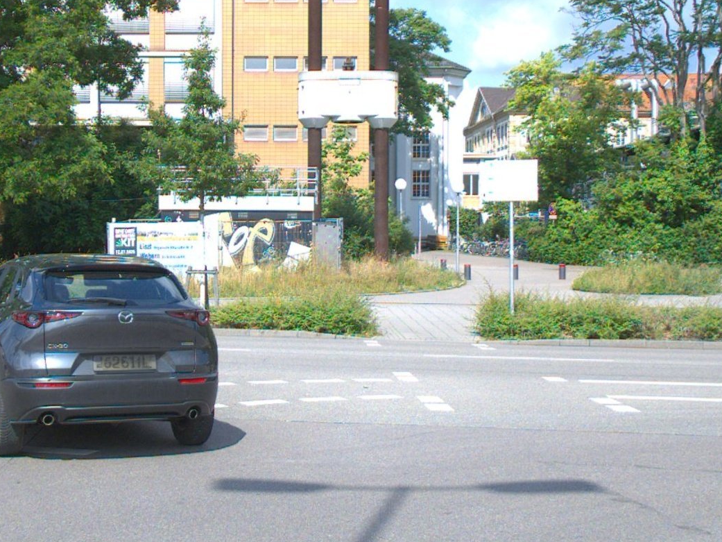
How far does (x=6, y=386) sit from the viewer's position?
8201 millimetres

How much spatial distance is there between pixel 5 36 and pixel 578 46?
2693 centimetres

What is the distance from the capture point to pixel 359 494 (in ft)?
24.0

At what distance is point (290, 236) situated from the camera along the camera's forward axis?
111 ft

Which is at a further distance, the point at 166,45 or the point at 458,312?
the point at 166,45

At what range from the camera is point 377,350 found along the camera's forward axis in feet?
63.0

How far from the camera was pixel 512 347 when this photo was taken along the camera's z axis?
2048 cm

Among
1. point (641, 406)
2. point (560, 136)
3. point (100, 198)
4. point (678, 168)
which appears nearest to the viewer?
point (641, 406)

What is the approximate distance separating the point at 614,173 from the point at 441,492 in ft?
181

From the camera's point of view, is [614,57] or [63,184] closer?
[63,184]

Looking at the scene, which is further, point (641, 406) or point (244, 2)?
point (244, 2)

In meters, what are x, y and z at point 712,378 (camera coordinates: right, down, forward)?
(4.62, 1.35, 15.40)

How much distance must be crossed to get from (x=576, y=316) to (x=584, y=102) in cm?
4187

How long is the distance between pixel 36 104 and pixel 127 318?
27425 mm

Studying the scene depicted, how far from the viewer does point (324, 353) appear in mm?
18667

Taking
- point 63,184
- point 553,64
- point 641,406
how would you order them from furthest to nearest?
1. point 553,64
2. point 63,184
3. point 641,406

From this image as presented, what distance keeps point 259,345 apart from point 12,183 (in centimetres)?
1707

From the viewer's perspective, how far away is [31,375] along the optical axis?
26.0 ft

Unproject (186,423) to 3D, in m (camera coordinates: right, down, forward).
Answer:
(-1.37, 1.14, 8.74)

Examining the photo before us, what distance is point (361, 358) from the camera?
1783cm

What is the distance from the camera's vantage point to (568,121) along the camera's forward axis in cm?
5771

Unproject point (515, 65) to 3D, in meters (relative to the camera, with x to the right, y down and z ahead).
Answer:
(8.20, -10.41, 60.43)

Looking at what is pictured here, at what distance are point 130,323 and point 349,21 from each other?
2158 inches
